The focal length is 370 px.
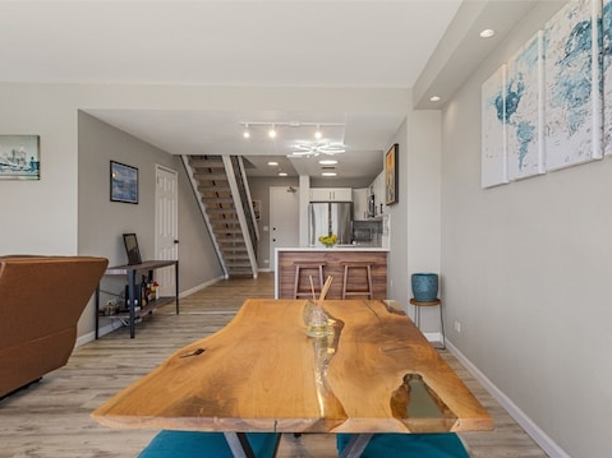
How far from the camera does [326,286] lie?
5.15ft

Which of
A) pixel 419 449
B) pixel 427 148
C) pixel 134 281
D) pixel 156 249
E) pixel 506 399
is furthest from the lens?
pixel 156 249

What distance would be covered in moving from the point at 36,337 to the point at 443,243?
3.43 meters

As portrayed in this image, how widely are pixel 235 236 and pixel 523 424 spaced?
7034 millimetres

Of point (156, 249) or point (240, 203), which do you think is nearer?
point (156, 249)

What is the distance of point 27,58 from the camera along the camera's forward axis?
11.6 feet

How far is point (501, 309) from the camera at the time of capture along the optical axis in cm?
236

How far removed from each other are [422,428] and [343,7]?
2.51 m

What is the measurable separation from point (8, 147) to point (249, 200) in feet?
15.0

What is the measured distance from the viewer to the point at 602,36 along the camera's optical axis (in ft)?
4.52

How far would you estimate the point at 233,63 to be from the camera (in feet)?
11.2

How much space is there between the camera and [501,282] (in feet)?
7.74

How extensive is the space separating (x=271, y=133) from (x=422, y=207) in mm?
2174

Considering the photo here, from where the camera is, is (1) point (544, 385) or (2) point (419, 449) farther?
(1) point (544, 385)

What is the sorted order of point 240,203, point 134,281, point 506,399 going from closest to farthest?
point 506,399
point 134,281
point 240,203

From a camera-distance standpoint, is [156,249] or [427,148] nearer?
[427,148]

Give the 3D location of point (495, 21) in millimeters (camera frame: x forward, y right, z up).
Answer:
(2107, 1151, 1264)

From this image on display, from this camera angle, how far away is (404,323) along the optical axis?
5.53 ft

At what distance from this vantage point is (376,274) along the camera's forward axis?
15.5 ft

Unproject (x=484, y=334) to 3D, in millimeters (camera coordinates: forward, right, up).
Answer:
(2632, 1356, -802)

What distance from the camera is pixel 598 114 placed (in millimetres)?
1393

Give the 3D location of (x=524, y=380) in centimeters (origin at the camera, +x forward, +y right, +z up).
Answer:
(205, 130, -91)

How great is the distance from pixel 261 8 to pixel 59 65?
2.28 metres
